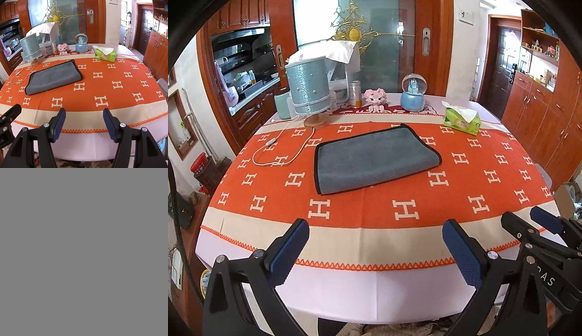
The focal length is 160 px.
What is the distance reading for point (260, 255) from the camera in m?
0.063

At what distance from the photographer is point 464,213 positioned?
28.7cm

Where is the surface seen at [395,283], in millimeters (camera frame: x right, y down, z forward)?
(35, 174, 210)

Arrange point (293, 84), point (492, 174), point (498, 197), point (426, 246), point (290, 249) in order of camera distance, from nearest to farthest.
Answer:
point (290, 249) < point (426, 246) < point (498, 197) < point (492, 174) < point (293, 84)

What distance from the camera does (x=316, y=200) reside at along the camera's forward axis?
1.056 ft

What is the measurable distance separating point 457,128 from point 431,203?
13.29 inches

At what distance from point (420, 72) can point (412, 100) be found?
0.966 ft

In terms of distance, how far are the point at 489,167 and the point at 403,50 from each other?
684 millimetres

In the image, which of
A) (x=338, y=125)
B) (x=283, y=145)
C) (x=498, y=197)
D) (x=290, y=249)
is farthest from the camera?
(x=338, y=125)

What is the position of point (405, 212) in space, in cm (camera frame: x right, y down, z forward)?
(6.0, 7.3, 29.9)

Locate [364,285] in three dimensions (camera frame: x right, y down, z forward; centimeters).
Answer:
(-1.4, 17.6, 21.0)

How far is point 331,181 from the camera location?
0.322m

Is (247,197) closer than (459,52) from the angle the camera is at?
Yes

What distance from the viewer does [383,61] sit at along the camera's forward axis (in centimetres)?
67.6

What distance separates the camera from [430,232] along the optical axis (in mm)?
267

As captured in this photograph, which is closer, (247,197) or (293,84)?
(247,197)

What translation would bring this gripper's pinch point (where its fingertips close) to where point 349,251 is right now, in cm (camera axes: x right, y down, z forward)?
(-4.2, 9.7, 11.8)

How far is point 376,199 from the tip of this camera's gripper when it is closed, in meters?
0.192

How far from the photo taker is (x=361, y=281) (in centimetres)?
21.5

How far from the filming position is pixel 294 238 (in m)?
0.087

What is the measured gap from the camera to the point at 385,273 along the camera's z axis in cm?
22.3

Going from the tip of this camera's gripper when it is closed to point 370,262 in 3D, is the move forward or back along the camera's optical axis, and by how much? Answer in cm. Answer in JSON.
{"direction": "forward", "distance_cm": 10.5}

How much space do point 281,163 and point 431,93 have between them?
2.620ft

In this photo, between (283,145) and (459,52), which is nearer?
(283,145)

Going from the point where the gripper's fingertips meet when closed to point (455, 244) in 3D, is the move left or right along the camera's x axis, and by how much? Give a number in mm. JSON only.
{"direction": "right", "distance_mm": 54}

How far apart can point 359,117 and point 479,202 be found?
18.67 inches

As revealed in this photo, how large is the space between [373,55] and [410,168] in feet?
2.196
